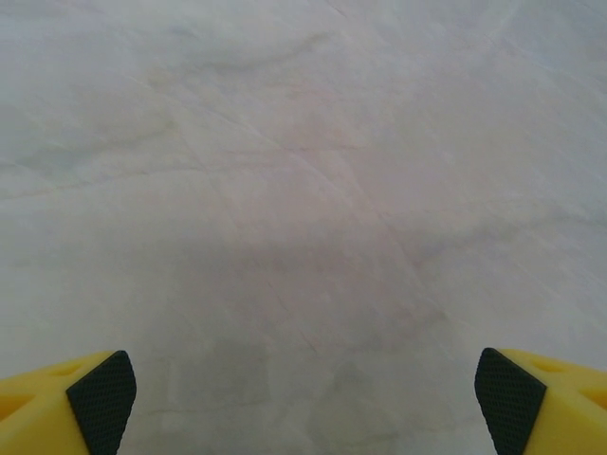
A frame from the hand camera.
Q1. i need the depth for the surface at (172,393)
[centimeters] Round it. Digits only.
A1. 12

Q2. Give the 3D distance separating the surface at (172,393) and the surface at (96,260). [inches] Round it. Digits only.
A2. 2

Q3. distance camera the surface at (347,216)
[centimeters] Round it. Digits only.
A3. 16

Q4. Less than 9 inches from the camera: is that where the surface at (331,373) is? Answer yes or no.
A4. yes

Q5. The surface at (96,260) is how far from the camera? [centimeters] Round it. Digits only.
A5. 13

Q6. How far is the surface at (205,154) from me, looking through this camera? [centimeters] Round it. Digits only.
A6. 16

